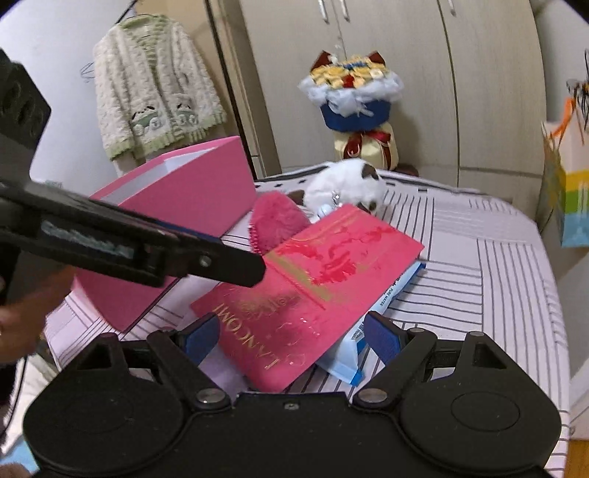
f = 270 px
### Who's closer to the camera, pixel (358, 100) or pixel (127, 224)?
pixel (127, 224)

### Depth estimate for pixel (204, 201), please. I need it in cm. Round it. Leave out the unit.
33

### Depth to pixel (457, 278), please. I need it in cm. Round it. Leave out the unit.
22

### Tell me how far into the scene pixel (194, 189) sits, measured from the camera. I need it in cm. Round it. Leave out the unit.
31

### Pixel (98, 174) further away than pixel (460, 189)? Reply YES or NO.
YES.

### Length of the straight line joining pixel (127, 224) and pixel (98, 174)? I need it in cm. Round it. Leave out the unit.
167

